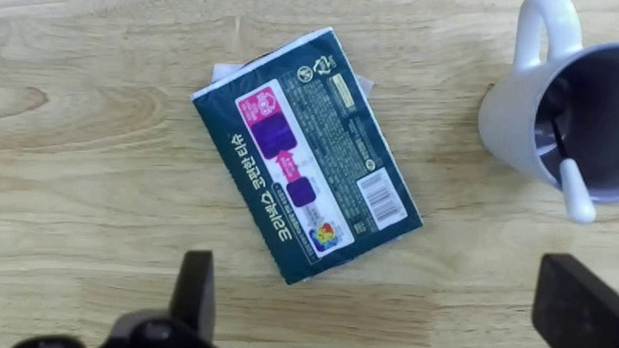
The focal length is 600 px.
- i need the depth for the point at x=122, y=182
(in m) Use a full sentence.
- The point at x=122, y=182 is at a depth of 0.462 m.
- Okay, the spoon at x=576, y=191 versus the point at x=161, y=204: which one's closer to the camera? Use a full sentence.
- The spoon at x=576, y=191 and the point at x=161, y=204 differ in depth, and the closer of them is the spoon at x=576, y=191.
- Let me know the depth of the dark green packet at x=304, y=154. (in m) Use a full sentence.
- From the lens, the dark green packet at x=304, y=154 is about 0.428 m away.
- More than 0.1 m between the camera and the point at x=566, y=275?
- Yes.
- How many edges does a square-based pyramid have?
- Eight edges
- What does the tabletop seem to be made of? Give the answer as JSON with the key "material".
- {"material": "wood"}
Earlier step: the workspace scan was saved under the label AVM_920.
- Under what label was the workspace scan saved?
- AVM_920
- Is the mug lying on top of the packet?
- No, the mug is off to the right of the packet.
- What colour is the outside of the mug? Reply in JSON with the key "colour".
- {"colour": "white"}
